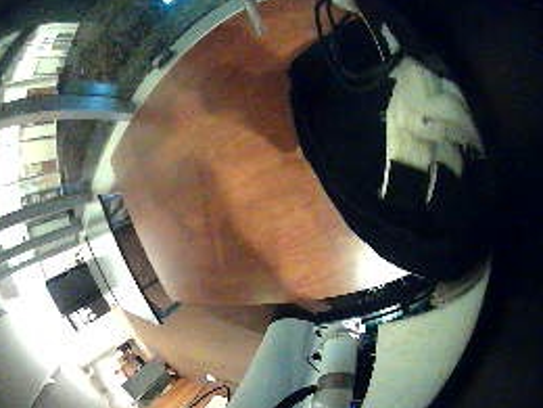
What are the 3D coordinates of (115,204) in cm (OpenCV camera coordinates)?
(-171.8, -5.2, 118.7)

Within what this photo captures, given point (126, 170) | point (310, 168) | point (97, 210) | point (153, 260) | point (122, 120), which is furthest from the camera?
point (122, 120)

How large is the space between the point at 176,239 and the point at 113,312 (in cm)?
724.9

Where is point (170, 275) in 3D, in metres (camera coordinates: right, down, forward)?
(-0.307, 0.227, 0.388)

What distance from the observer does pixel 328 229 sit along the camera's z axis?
26.3 cm

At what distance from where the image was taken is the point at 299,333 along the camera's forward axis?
91.2cm

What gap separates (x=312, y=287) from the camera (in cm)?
28.7

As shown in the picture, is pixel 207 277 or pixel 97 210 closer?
pixel 207 277

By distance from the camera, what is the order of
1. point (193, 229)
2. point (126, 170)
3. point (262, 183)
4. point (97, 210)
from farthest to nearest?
1. point (97, 210)
2. point (126, 170)
3. point (193, 229)
4. point (262, 183)

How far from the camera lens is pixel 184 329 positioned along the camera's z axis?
1715 mm

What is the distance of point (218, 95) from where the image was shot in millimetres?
255

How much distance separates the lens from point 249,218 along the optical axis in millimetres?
291

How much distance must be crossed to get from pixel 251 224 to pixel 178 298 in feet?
1.304

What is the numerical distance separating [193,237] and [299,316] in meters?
1.204

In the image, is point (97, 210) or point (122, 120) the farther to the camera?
point (122, 120)

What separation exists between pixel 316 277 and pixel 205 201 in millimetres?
264

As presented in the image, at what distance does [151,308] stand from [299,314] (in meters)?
1.099

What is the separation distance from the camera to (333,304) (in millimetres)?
942

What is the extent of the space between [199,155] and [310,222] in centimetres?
24.4

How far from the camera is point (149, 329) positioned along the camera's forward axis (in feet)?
7.443

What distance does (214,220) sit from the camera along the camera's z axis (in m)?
0.309

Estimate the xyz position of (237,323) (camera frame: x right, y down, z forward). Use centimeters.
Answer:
(-28.2, 127.5, 137.4)
